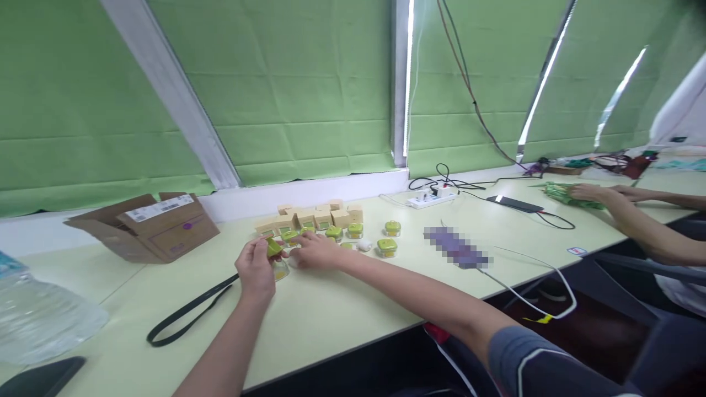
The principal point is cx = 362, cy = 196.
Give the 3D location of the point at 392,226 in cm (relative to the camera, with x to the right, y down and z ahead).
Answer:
(8.8, 11.6, 52.0)

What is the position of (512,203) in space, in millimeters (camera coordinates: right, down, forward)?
(591, 36, 696)

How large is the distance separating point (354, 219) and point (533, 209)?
644 mm

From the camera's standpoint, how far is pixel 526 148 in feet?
3.38

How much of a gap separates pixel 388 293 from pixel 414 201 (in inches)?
19.72

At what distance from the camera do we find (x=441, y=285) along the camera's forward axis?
0.26 m

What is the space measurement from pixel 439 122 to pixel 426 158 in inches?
8.38

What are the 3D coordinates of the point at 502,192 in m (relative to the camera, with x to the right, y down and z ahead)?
(0.645, -0.027, 0.816)

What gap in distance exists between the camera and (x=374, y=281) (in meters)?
0.29

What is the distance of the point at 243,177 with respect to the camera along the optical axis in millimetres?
730

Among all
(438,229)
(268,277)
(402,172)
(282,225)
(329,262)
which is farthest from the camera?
(402,172)

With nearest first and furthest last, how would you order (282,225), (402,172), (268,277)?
1. (268,277)
2. (282,225)
3. (402,172)

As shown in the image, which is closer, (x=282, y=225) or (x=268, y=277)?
(x=268, y=277)

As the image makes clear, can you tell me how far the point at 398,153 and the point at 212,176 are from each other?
785mm

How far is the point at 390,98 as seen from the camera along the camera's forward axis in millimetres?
749

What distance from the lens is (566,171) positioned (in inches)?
39.74

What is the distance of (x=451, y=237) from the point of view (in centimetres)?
46.4

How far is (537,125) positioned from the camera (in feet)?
3.17

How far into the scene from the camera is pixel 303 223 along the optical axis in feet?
1.88

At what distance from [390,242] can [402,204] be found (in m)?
0.33

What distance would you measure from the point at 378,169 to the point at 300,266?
0.66 meters

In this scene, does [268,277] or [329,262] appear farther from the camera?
[329,262]
